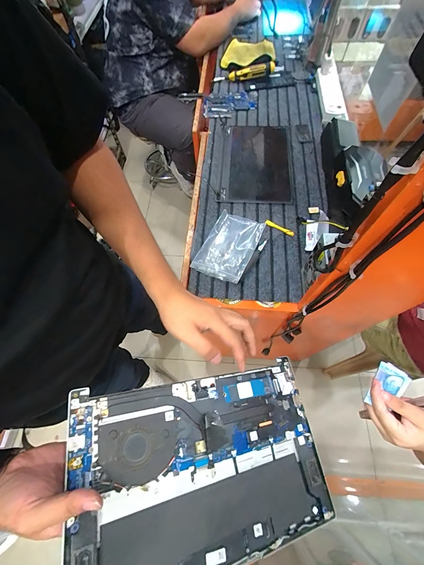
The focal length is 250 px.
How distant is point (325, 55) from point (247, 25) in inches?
20.48

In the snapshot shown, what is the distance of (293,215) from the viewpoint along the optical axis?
663mm

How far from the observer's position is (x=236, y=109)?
2.875 ft

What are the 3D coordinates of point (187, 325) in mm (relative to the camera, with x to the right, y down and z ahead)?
(-32, 57, 326)

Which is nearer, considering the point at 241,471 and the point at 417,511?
the point at 241,471

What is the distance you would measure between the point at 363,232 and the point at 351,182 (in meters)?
0.300

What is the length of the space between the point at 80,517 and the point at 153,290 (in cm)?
24.9

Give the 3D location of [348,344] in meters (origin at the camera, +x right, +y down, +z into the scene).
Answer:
(0.701, 0.318, 1.272)

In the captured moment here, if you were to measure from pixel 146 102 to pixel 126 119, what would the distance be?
0.658 ft

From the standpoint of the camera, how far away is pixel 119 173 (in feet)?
1.120

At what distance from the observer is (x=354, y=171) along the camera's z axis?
0.558 m

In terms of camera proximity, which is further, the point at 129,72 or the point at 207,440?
the point at 129,72

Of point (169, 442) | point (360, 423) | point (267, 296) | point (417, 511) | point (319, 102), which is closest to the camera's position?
point (169, 442)

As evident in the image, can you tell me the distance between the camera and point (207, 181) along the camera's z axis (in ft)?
2.377

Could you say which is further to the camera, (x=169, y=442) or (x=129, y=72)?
(x=129, y=72)

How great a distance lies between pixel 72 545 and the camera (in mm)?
235

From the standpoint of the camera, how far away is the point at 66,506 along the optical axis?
0.766 feet

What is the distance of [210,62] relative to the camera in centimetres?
104.8

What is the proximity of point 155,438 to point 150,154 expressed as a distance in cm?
187.5

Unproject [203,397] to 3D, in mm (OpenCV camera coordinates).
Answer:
(-11, 159, 341)

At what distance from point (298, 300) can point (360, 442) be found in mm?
943

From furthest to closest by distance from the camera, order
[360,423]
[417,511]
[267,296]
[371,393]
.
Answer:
[360,423] > [417,511] > [267,296] > [371,393]

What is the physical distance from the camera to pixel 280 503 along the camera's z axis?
319 millimetres
